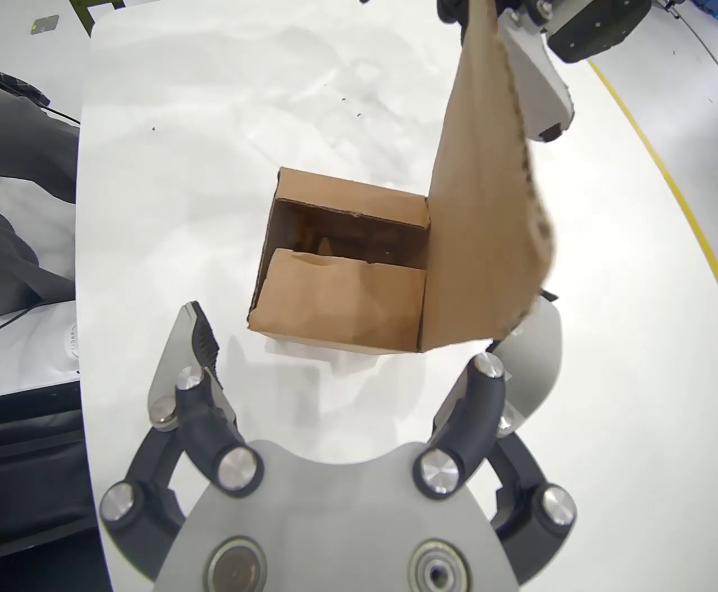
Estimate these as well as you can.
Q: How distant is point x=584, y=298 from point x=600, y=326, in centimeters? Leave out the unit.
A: 2.8
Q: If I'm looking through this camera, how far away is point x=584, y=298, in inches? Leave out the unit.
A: 8.9
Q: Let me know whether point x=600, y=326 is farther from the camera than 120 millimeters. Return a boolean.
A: true
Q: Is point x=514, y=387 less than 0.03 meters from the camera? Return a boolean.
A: false
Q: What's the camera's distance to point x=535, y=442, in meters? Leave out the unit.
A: 0.194
